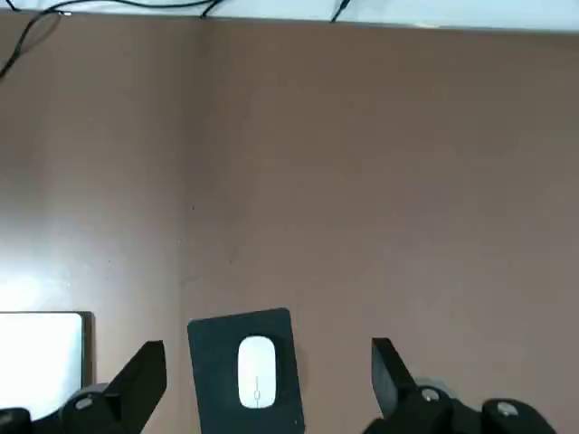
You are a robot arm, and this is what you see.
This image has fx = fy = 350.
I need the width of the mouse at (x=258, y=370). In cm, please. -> roughly 5.6 centimetres
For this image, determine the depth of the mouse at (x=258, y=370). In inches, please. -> I'd say 20.3 inches.
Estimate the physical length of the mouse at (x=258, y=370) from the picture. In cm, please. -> About 10.6 centimetres, I think.
